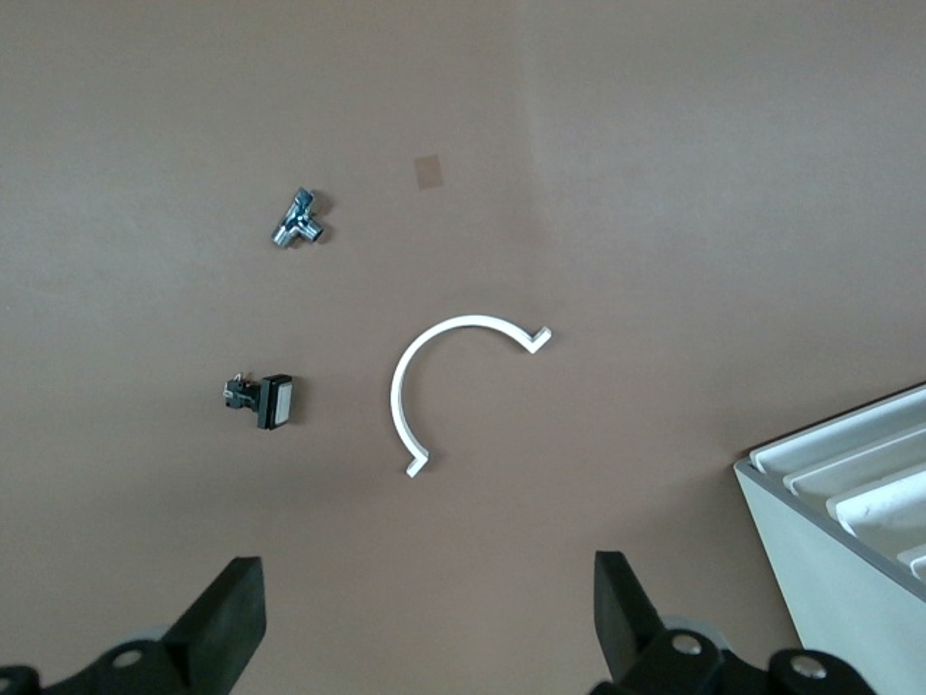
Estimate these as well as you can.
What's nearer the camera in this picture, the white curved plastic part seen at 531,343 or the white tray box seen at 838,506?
white tray box
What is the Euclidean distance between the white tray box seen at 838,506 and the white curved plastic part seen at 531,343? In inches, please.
10.9
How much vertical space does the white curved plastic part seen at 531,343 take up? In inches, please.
0.9
